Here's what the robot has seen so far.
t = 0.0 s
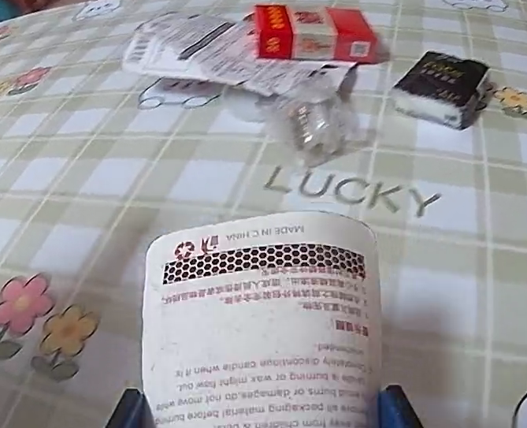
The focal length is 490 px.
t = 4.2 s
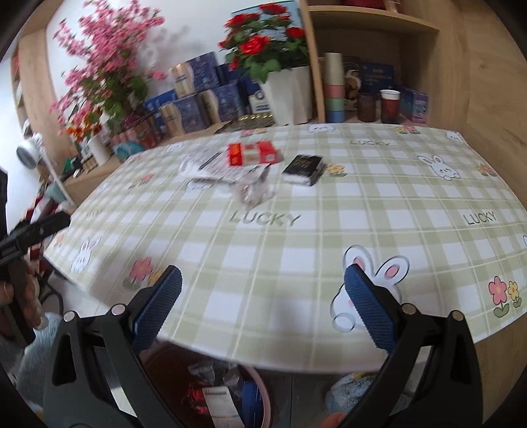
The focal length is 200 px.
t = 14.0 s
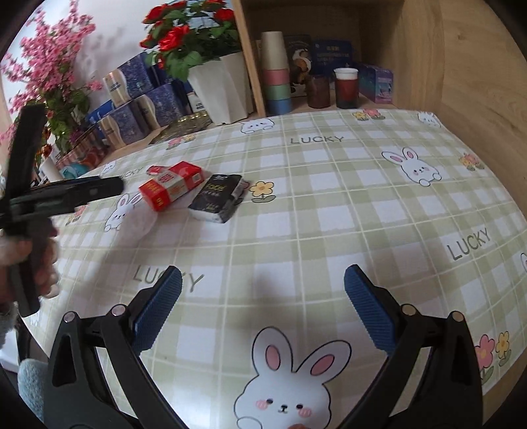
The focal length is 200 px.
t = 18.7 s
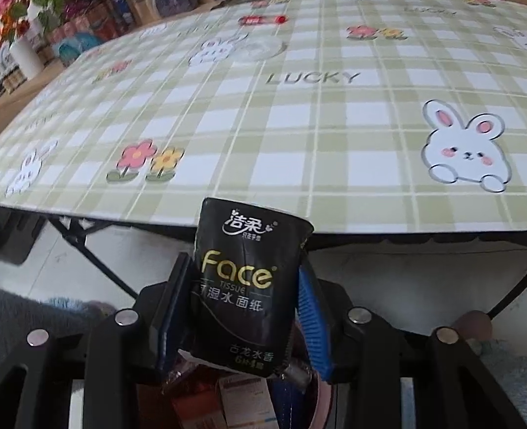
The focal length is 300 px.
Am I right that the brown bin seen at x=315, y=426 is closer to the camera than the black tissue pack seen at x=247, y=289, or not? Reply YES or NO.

NO

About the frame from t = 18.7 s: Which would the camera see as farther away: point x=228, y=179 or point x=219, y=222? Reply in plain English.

Point x=228, y=179 is the farther one.

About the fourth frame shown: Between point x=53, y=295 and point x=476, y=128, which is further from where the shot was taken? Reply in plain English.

I think point x=53, y=295.

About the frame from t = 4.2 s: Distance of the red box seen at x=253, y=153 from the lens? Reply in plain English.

That's 14.0 in.

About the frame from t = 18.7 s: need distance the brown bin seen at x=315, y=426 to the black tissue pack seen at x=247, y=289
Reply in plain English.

roughly 8.5 in

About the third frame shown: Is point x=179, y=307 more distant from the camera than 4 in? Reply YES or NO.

YES

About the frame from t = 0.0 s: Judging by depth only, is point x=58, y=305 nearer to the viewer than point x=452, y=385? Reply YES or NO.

NO

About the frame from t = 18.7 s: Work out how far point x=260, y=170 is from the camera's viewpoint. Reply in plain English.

8.4 in or so.

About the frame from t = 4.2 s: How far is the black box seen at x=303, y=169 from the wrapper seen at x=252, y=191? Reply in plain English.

It comes to 3.4 in.

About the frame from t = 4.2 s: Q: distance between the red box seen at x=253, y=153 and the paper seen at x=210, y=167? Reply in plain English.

3.2 in

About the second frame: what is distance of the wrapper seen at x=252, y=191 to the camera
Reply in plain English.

Maybe 12.3 in.

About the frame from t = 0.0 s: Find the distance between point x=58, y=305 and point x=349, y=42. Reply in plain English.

Somewhere around 10.5 in.

